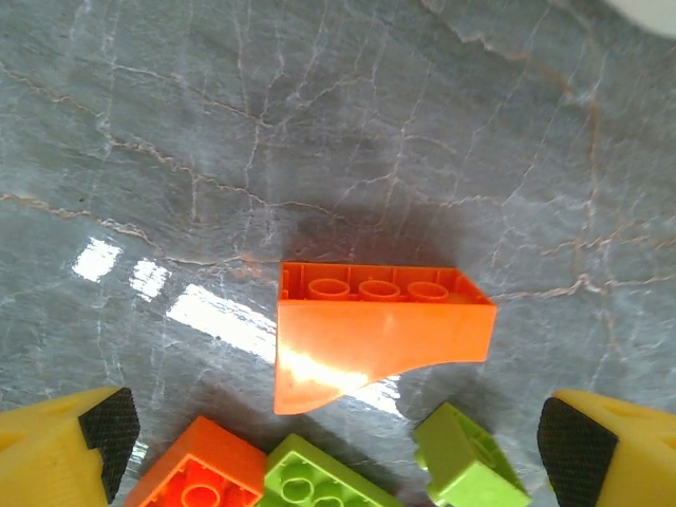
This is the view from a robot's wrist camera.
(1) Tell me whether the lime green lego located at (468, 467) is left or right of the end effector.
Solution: Right
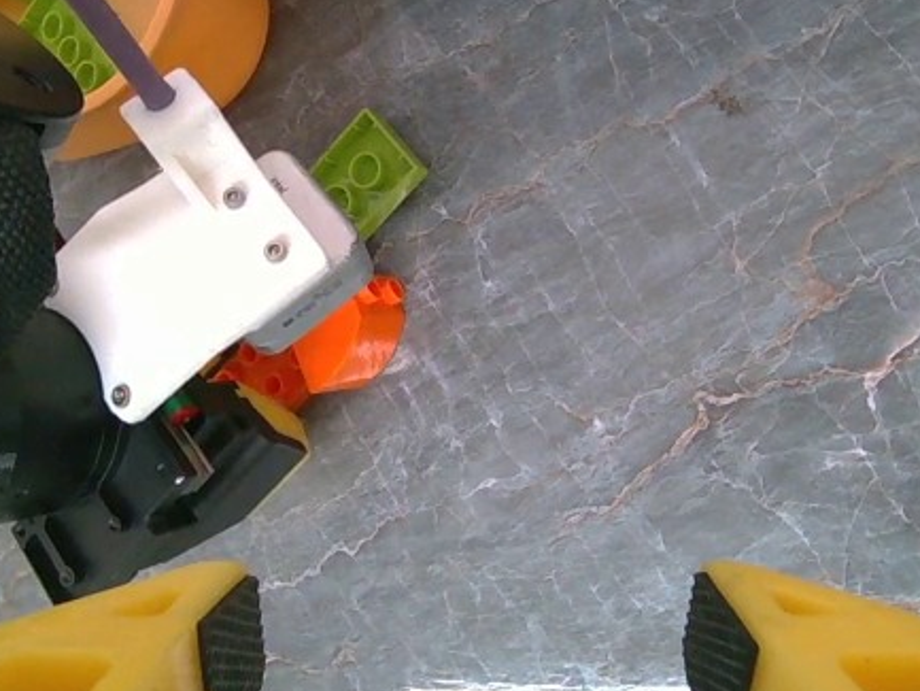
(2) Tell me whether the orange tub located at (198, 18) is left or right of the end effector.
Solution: Left
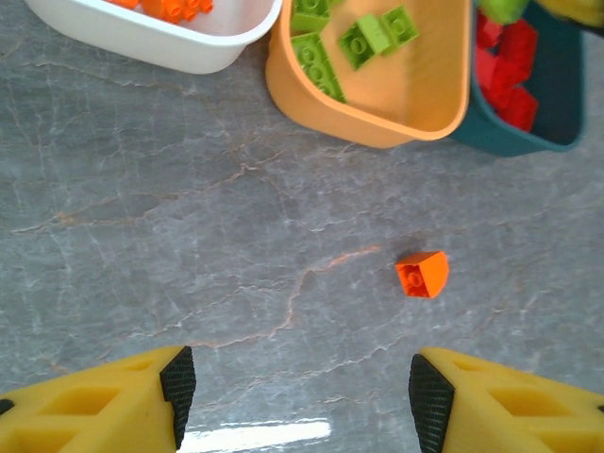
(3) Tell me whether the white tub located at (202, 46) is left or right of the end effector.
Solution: Left
